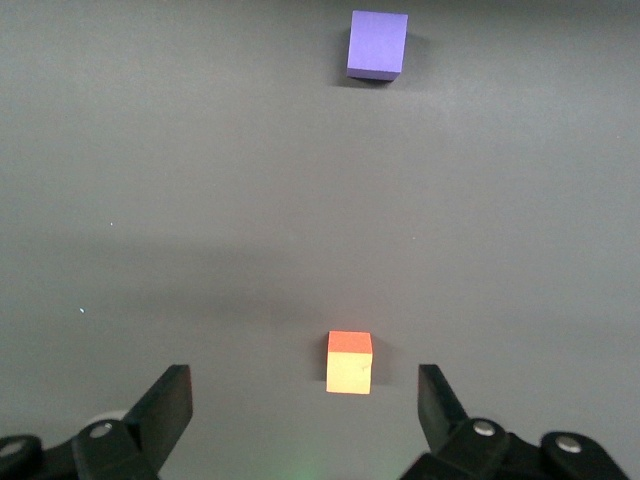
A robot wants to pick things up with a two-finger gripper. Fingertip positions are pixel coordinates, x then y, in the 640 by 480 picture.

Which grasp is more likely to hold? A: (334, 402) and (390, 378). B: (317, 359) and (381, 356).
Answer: B

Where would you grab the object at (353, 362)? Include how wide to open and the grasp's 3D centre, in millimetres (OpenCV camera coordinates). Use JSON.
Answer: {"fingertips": [[321, 359], [376, 362]], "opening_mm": 78, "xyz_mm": [38, 169, 549]}

